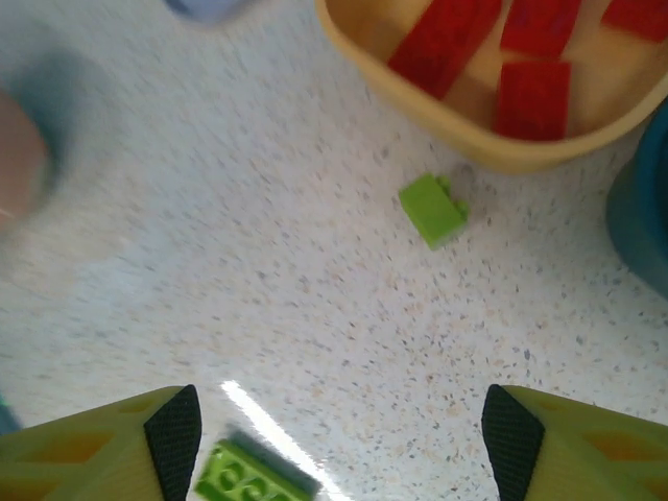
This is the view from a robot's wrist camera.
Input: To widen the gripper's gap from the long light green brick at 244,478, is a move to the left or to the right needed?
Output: right
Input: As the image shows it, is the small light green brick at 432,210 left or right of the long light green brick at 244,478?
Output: right
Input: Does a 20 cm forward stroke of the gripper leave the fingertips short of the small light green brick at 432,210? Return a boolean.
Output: false
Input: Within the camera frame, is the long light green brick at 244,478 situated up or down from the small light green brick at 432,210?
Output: down
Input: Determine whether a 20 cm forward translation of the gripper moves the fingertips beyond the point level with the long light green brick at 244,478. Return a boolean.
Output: true
